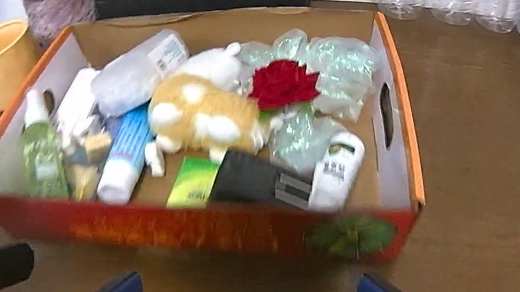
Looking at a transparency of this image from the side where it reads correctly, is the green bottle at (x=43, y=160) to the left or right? Left
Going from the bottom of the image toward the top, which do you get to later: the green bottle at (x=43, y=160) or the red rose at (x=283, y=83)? The red rose
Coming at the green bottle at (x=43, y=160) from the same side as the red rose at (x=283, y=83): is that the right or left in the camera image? Right
